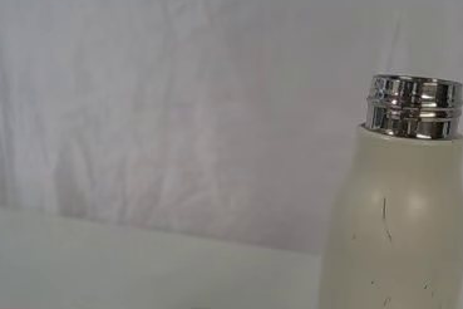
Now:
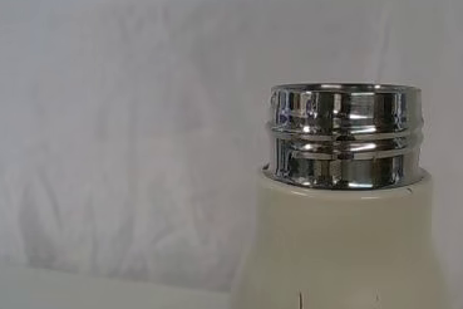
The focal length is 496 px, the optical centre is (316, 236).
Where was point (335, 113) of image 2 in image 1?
[413, 94]
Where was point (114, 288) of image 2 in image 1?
[149, 237]
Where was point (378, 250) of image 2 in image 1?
[429, 172]
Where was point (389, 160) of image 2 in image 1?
[442, 123]
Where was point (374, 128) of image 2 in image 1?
[435, 104]
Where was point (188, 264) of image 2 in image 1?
[209, 222]
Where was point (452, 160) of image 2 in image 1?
hidden
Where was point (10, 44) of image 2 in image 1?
[58, 17]
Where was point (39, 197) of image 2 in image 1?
[75, 157]
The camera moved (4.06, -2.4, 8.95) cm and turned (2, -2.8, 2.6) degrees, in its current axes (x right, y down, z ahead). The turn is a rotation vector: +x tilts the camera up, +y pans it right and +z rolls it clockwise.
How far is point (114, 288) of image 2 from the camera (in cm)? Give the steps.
Same point in image 1: (149, 237)
Lens distortion: small
With the camera's turn undone = (149, 237) rotated by (-2, 2.8, -2.6) degrees = (176, 261)
Disparity in x = 176 - 114 = 62 px
Pixels from centre = 176 - 316 = -140 px
Depth = (focal length * move right - pixels from centre * move ahead) / disparity = (496 * 4.06 - (-140) * 8.95) / 62 = (2013.76 - (-1253)) / 62 = 3266.76 / 62 = 52.7 cm
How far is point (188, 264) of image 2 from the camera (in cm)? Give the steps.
Same point in image 1: (209, 222)
Lens distortion: small
With the camera's turn undone = (209, 222) rotated by (-2, 2.8, -2.6) degrees = (234, 244)
Disparity in x = 234 - 188 = 46 px
Pixels from centre = 234 - 316 = -82 px
Depth = (focal length * move right - pixels from centre * move ahead) / disparity = (496 * 4.06 - (-82) * 8.95) / 46 = (2013.76 - (-733.9)) / 46 = 2747.66 / 46 = 59.7 cm
